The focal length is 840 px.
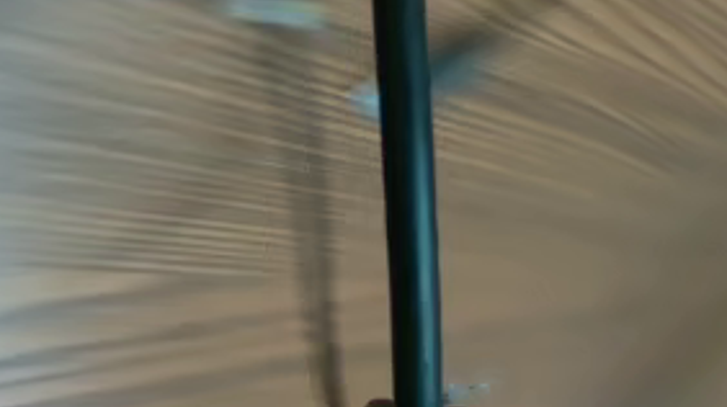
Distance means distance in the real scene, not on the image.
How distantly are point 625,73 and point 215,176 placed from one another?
18.1 cm

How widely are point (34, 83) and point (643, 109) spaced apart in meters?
0.25

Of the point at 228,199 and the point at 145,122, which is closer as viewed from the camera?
the point at 145,122

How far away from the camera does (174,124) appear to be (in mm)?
234

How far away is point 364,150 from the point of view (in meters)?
0.28

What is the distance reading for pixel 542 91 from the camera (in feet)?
1.03

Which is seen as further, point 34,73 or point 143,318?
point 143,318

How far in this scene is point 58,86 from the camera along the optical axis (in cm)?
21.0

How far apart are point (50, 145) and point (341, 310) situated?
133 millimetres

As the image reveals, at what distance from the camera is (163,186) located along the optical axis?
24.3cm

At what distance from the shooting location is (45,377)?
25.6cm

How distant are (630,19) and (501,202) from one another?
89mm

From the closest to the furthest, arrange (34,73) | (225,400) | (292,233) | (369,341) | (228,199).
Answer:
(34,73) < (228,199) < (292,233) < (225,400) < (369,341)

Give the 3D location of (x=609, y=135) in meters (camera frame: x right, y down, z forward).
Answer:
(0.107, -0.030, 0.355)

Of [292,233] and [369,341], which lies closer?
[292,233]

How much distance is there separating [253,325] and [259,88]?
0.300 feet

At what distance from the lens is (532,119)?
0.32m

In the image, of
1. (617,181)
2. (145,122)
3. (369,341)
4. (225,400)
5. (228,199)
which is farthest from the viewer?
(617,181)

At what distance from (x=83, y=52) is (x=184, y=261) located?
0.254 feet

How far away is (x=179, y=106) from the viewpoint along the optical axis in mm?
232

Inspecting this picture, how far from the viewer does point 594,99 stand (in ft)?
1.10

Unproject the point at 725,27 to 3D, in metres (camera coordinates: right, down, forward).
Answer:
(0.164, -0.080, 0.362)

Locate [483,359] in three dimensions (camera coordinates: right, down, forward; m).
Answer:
(0.056, 0.072, 0.391)
